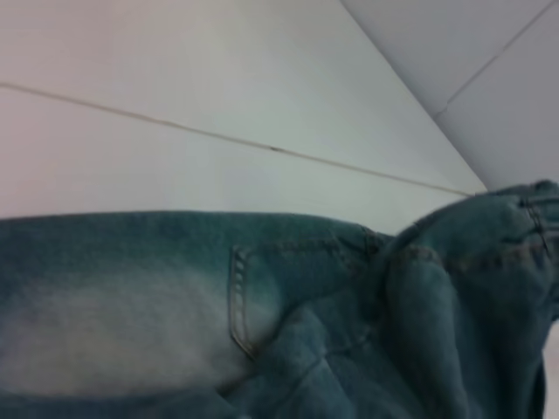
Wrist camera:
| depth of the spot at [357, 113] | 65.7 centimeters |
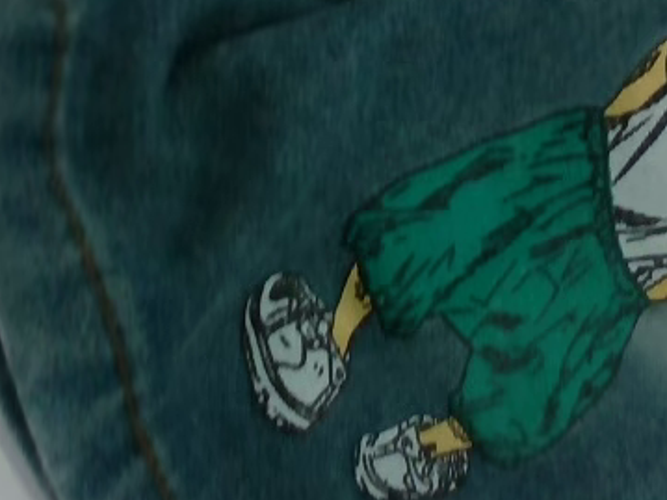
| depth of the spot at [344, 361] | 19.1 centimeters |
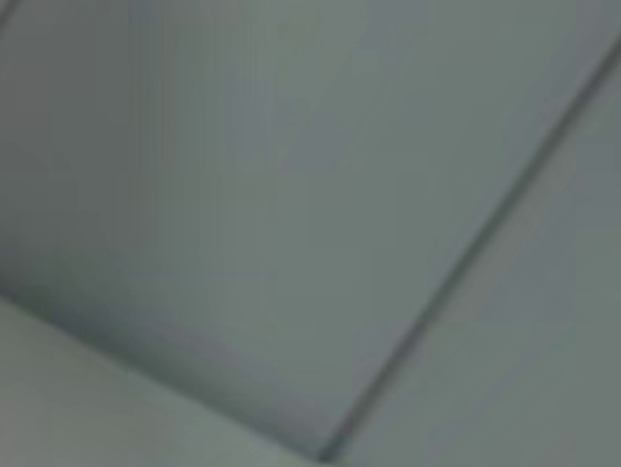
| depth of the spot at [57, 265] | 103.8 centimeters |
